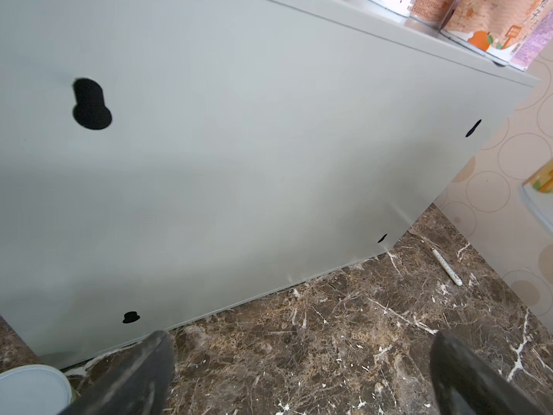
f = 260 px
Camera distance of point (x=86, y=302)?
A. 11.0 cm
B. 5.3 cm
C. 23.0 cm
C
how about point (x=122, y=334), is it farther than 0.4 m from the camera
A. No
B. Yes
A
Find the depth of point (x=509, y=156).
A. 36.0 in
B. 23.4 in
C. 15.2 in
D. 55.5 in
B
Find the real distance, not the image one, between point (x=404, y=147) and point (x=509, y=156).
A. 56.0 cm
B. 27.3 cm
A
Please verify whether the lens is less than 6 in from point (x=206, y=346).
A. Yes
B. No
B
